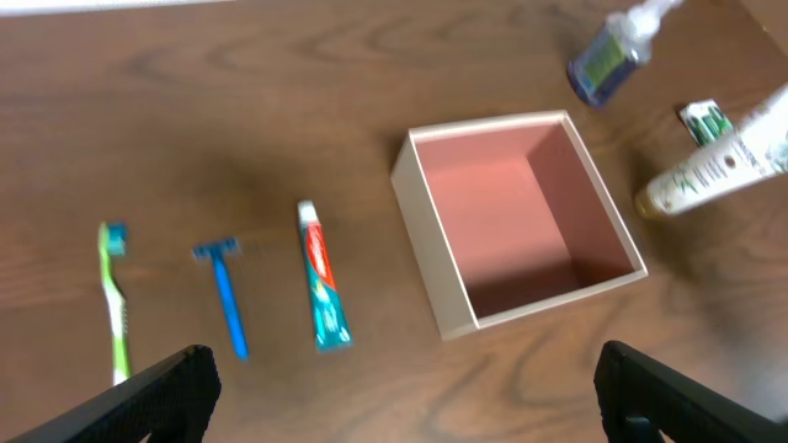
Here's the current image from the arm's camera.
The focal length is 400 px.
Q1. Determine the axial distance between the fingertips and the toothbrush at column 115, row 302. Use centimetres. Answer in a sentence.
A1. Measured along the approach axis, the fingertips are short of the toothbrush at column 115, row 302 by 21.9 cm.

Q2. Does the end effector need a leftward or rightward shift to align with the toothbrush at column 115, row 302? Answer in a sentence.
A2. To reach the toothbrush at column 115, row 302, the hand has to go left.

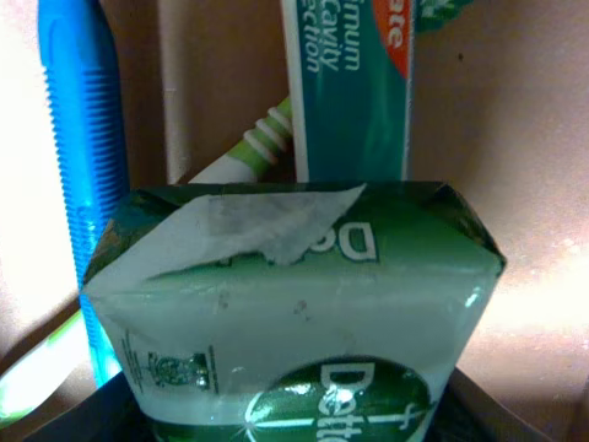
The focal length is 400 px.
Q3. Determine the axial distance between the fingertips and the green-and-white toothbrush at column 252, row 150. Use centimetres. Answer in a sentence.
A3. Measured along the approach axis, the fingertips are short of the green-and-white toothbrush at column 252, row 150 by 1.0 cm.

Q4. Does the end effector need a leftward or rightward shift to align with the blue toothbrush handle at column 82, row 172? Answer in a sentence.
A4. To reach the blue toothbrush handle at column 82, row 172, the hand has to go left.

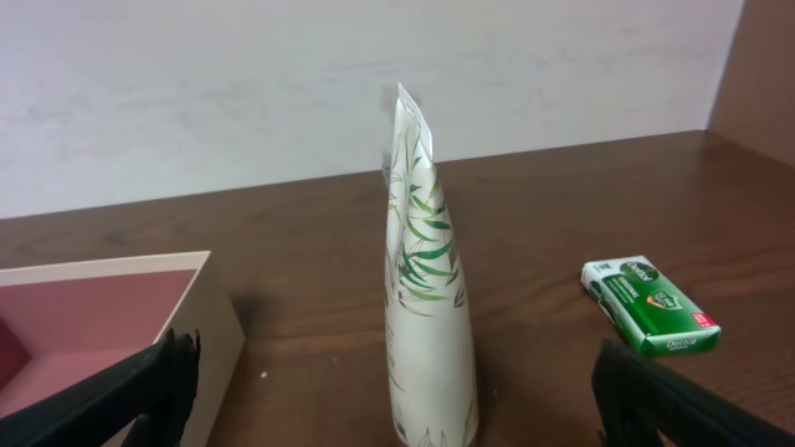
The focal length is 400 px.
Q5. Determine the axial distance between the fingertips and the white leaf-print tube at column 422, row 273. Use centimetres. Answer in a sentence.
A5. Measured along the approach axis, the fingertips are short of the white leaf-print tube at column 422, row 273 by 7.0 cm.

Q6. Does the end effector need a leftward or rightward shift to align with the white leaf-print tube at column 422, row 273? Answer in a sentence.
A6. To reach the white leaf-print tube at column 422, row 273, the hand has to go right.

